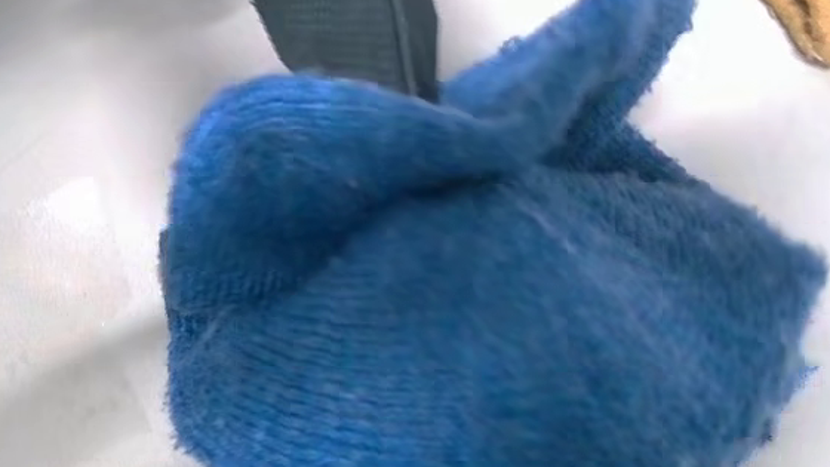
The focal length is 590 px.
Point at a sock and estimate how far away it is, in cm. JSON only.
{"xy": [498, 335], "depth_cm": 5.5}
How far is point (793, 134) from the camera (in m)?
0.12
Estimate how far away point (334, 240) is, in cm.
6.1
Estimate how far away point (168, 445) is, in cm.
10.5
